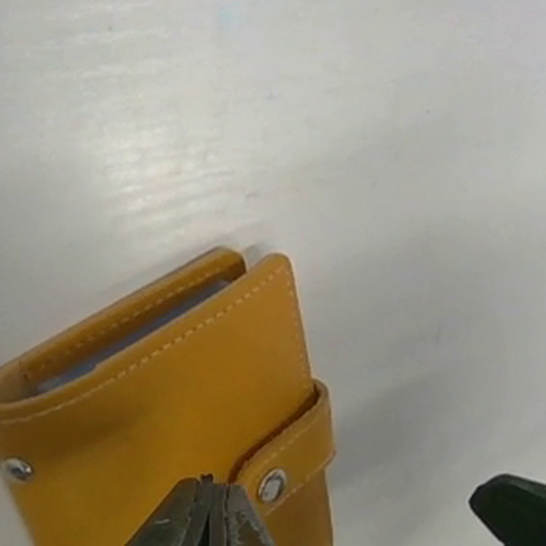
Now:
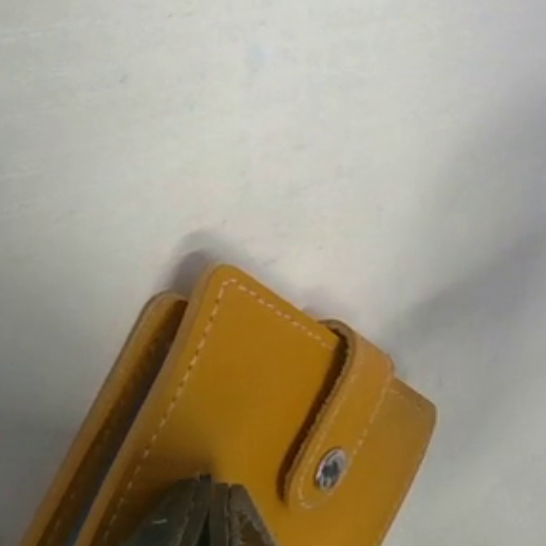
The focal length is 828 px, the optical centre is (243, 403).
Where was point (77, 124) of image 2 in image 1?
[61, 63]
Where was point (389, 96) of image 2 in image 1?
[354, 66]
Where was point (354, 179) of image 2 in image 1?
[327, 139]
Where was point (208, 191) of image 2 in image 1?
[183, 133]
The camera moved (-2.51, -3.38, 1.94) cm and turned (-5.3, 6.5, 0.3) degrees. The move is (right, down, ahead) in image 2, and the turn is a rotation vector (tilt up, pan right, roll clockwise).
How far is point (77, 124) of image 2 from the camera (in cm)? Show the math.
In image 1: (61, 63)
Lens distortion: small
With the camera's turn undone = (61, 63) rotated by (5.3, -6.5, -0.3) degrees = (-53, -42)
Shift in y = -42 - 124 = -166 px
Pixels from centre = -42 - 403 = -445 px
Depth = (focal length * move down - pixels from centre * move ahead) / shift = (828 * (-3.38) - (-445) * 1.94) / (-166) = (-2798.64 - (-863.3)) / (-166) = -1935.34 / (-166) = 11.7 cm
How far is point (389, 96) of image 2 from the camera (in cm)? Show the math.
In image 1: (354, 66)
Lens distortion: small
With the camera's turn undone = (354, 66) rotated by (5.3, -6.5, -0.3) degrees = (260, -24)
Shift in x = 260 - 389 = -129 px
Pixels from centre = 260 - 243 = 17 px
Depth = (focal length * move right - pixels from centre * move ahead) / shift = (828 * (-2.51) - 17 * 1.94) / (-129) = (-2078.28 - 32.98) / (-129) = -2111.26 / (-129) = 16.4 cm
